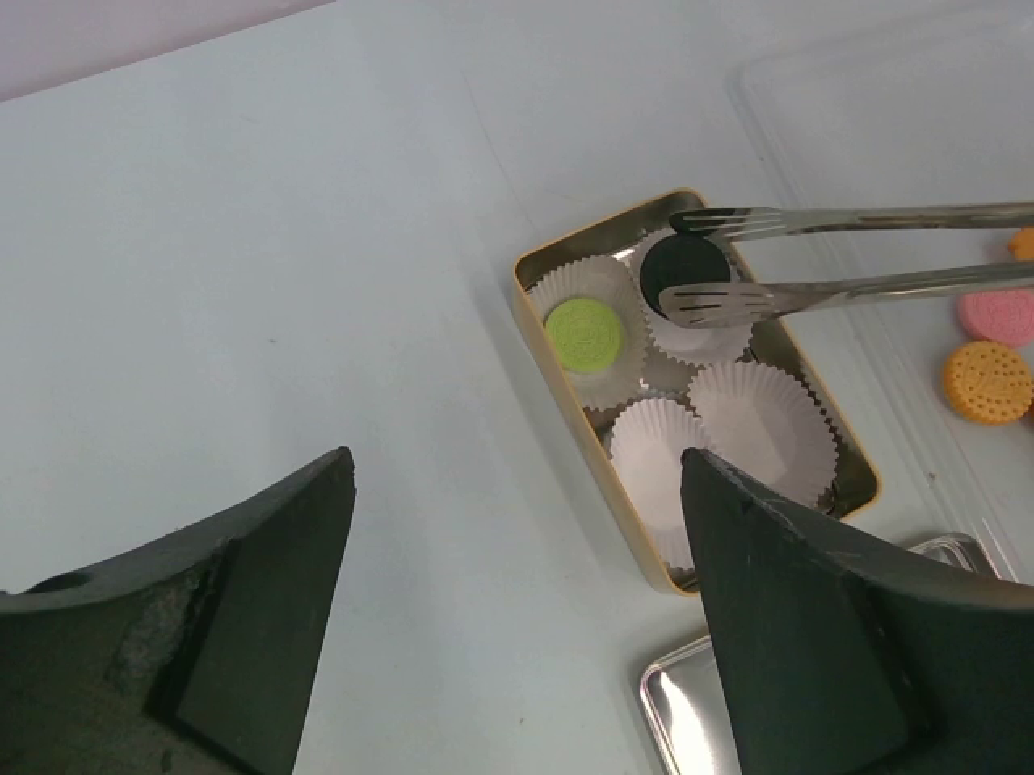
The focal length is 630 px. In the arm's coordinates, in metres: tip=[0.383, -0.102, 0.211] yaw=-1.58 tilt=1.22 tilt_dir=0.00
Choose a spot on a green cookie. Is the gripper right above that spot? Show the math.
Green cookie: at (584, 333)
Where the gripper would land: (530, 549)
Error right in the picture ≈ 0.031 m
Error up in the picture ≈ 0.118 m
Picture right, in the arm's axes = (cos(yaw), sin(yaw)) = (cos(-1.58), sin(-1.58)) = (-0.009, -1.000)
Picture up, in the arm's axes = (-sin(yaw), cos(yaw)) = (1.000, -0.009)
Move = error right × picture right + error up × picture up = 0.031 × (-0.009, -1.000) + 0.118 × (1.000, -0.009) = (0.118, -0.032) m
Goal = tip + move = (0.383, -0.102) + (0.118, -0.032) = (0.501, -0.134) m
Distance to move = √(0.118² + (-0.032)²) = 0.122 m
Lined up (within 0.02 m)? 0.122 ≥ 0.02, so no
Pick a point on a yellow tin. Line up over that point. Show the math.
Yellow tin: at (542, 331)
Where the gripper would land: (530, 549)
Error right in the picture ≈ 0.007 m
Error up in the picture ≈ 0.107 m
Picture right, in the arm's axes = (cos(yaw), sin(yaw)) = (cos(-1.58), sin(-1.58)) = (-0.009, -1.000)
Picture up, in the arm's axes = (-sin(yaw), cos(yaw)) = (1.000, -0.009)
Move = error right × picture right + error up × picture up = 0.007 × (-0.009, -1.000) + 0.107 × (1.000, -0.009) = (0.107, -0.008) m
Goal = tip + move = (0.383, -0.102) + (0.107, -0.008) = (0.490, -0.110) m
Distance to move = √(0.107² + (-0.008)²) = 0.107 m
Lined up to begin with (within 0.02 m)? 0.107 ≥ 0.02, so no
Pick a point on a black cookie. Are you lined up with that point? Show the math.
Black cookie: at (682, 272)
Where the gripper would land: (530, 549)
Error right in the picture ≈ 0.082 m
Error up in the picture ≈ 0.137 m
Picture right, in the arm's axes = (cos(yaw), sin(yaw)) = (cos(-1.58), sin(-1.58)) = (-0.009, -1.000)
Picture up, in the arm's axes = (-sin(yaw), cos(yaw)) = (1.000, -0.009)
Move = error right × picture right + error up × picture up = 0.082 × (-0.009, -1.000) + 0.137 × (1.000, -0.009) = (0.136, -0.083) m
Goal = tip + move = (0.383, -0.102) + (0.136, -0.083) = (0.519, -0.185) m
Distance to move = √(0.136² + (-0.083)²) = 0.159 m
Lined up (within 0.02 m)? 0.159 ≥ 0.02, so no
